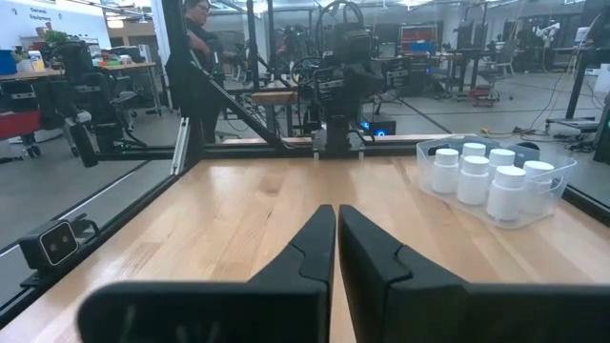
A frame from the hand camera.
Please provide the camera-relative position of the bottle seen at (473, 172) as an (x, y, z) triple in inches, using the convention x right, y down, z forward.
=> (10.3, 0.0, 19.0)
